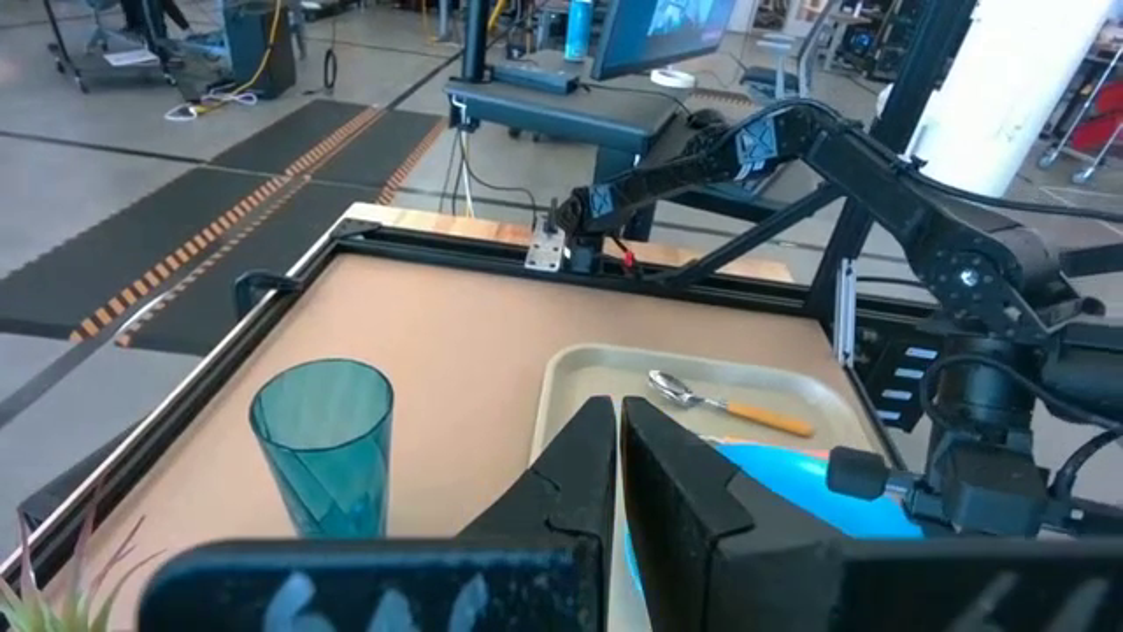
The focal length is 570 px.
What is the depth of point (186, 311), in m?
2.24
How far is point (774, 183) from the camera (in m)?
1.19
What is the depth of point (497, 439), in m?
0.61
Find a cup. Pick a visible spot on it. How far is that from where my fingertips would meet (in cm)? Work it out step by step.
Where the fingertips would meet: pixel (619, 421), depth ≈ 11.0 cm
Cup: pixel (321, 409), depth ≈ 42.9 cm
Forward = object depth − fingertip depth = 42.9 − 11.0 = 31.9 cm
Right of the fingertips ≈ -19.5 cm
Down from the fingertips ≈ 4.7 cm
Distance = √(forward² + right² + down²) = √(31.9² + (-19.5)² + 4.7²) = 37.7 cm
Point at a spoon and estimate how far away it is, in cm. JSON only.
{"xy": [664, 383], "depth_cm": 70.3}
